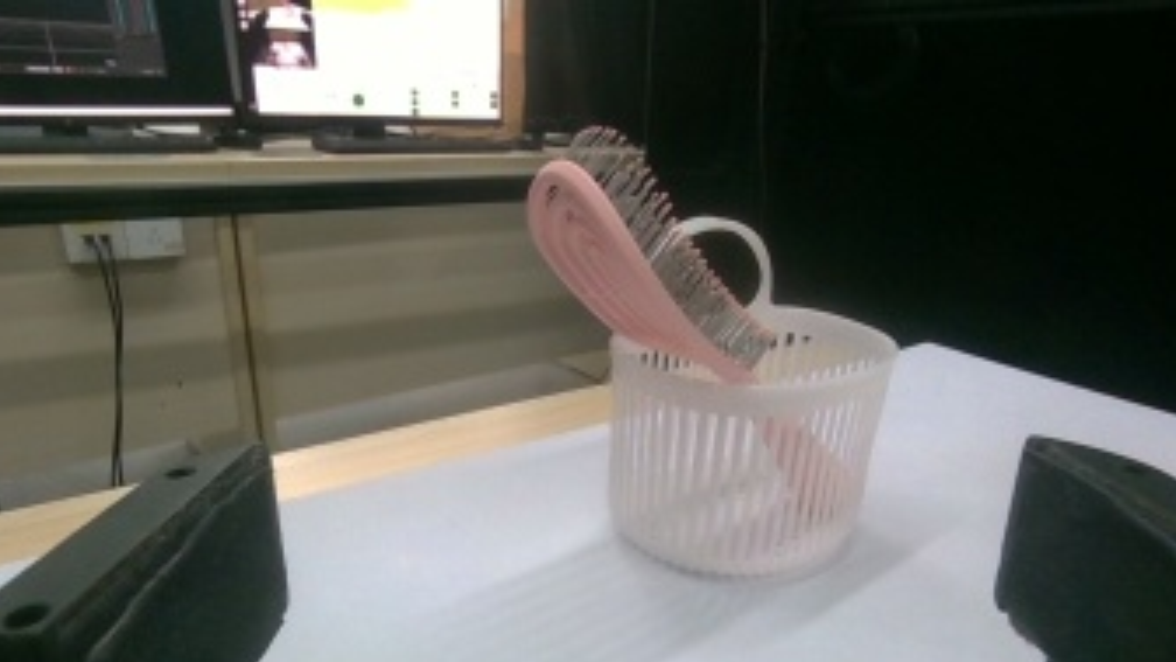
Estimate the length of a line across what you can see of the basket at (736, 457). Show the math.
Actual size ≈ 11.3 cm
Edge pixels: (610, 436), (869, 445)
Size in the image = sqrt((869 - 610)^2 + (445 - 436)^2) = 259 px
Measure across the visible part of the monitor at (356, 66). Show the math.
Actual size ≈ 58.2 cm
Edge pixels: (243, 66), (502, 66)
Size in the image = 502 - 243 = 259 px
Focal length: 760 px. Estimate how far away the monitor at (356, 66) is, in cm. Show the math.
Distance = focal length * actual size / size in the image = 760 * 58.2 / 259 = 170.8 cm
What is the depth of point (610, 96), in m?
2.087
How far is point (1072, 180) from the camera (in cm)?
113.7
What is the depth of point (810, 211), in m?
1.589
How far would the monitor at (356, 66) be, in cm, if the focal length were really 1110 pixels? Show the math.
Distance = focal length * actual size / size in the image = 1110 * 58.2 / 259 = 249.4 cm
